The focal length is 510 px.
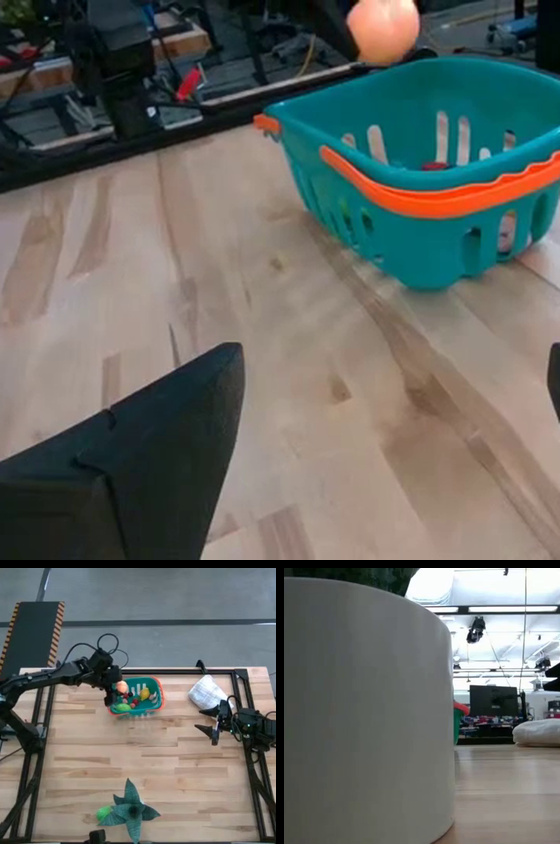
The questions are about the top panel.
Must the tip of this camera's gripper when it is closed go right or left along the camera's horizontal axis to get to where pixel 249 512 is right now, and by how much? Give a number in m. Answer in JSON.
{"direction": "left", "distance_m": 0.041}

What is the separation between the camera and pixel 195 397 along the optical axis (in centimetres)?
8.4

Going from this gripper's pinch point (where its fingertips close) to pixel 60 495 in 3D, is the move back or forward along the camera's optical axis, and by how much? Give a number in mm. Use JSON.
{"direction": "back", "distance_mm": 51}

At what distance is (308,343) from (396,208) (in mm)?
103

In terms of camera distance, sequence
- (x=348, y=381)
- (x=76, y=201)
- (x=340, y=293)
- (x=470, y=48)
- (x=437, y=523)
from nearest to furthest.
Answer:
(x=437, y=523) → (x=348, y=381) → (x=340, y=293) → (x=76, y=201) → (x=470, y=48)

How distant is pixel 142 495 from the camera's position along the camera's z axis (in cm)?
7.0

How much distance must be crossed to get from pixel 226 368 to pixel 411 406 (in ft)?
0.577

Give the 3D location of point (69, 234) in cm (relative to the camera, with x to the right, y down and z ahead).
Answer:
(-20.1, -4.5, 53.1)

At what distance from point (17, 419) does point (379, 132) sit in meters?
0.343

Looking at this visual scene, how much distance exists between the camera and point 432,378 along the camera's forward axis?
0.851 feet

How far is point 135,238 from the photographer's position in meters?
0.486

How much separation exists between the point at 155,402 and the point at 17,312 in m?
0.391

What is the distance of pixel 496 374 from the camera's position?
24.9 centimetres

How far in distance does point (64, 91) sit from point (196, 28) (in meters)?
0.451

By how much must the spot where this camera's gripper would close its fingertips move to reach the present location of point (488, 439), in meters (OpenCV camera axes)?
(0.067, 0.056, 0.115)

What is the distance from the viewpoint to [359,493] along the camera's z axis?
218mm

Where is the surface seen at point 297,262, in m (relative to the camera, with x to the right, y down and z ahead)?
(0.015, -0.014, 0.386)

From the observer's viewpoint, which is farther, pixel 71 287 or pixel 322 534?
pixel 71 287

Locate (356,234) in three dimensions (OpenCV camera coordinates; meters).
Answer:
(0.053, -0.031, 0.341)

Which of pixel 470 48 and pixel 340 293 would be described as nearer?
pixel 340 293

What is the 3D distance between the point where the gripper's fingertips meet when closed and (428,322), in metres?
0.199

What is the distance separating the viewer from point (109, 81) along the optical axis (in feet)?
2.142

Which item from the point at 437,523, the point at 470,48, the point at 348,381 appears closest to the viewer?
the point at 437,523

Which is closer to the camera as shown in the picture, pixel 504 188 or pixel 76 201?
pixel 504 188

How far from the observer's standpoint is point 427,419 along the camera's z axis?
0.239m

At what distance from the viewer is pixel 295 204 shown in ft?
1.537

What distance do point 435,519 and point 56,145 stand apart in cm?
72.7
